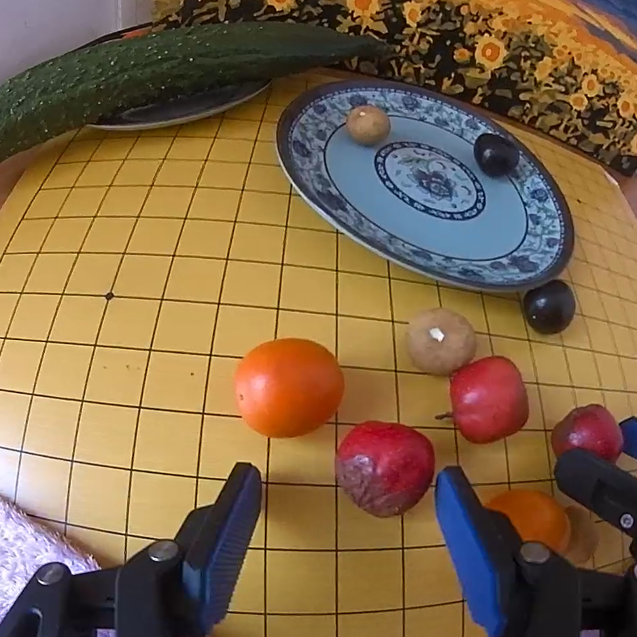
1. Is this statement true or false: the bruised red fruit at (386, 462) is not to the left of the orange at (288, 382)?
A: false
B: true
B: true
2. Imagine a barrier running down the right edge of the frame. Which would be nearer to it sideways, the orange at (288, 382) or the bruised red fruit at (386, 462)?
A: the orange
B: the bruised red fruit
B: the bruised red fruit
